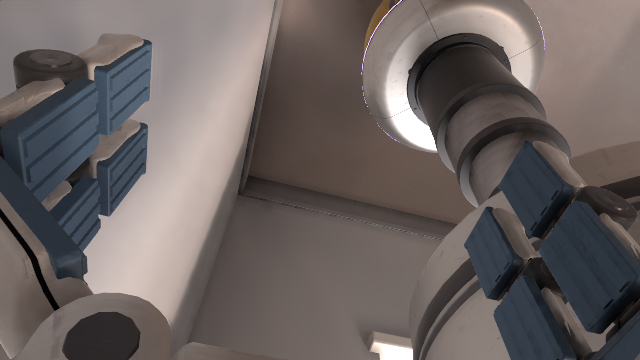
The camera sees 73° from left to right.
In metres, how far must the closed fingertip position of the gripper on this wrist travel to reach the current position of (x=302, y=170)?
1.288

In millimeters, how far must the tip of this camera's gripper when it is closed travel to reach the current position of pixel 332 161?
1266

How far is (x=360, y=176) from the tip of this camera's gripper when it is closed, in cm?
129.8

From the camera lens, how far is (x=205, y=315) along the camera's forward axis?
981 mm

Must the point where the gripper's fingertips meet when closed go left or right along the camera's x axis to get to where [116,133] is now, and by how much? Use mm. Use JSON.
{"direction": "left", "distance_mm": 65}

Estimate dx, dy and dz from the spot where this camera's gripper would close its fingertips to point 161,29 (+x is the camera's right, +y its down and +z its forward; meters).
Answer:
(-0.105, -0.089, 0.133)

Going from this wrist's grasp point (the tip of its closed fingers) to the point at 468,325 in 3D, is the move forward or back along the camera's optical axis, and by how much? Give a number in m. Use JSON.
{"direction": "forward", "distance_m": 0.129}

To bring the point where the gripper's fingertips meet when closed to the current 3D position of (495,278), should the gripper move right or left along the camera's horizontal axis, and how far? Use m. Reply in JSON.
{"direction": "right", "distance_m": 0.054}

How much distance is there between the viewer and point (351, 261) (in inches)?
49.37

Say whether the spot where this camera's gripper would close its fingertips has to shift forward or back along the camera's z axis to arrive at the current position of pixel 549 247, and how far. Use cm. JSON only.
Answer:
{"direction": "back", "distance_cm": 3.0}

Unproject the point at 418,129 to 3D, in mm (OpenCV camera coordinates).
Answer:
(204, -105, 905)

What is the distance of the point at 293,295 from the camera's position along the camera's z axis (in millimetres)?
1095

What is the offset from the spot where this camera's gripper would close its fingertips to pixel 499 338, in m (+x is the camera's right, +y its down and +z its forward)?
(0.100, 0.099, 0.102)

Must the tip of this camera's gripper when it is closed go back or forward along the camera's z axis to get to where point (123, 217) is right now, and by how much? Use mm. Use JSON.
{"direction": "forward", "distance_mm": 146}

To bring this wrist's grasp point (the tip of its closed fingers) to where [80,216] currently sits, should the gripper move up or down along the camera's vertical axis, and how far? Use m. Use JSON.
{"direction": "down", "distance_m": 0.018}

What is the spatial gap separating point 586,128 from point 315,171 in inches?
33.05

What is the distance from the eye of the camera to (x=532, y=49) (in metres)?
0.811

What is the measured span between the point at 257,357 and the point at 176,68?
12.58 inches

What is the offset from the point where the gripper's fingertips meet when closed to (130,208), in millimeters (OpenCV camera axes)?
(-136, 28, 157)

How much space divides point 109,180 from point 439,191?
141.6 cm
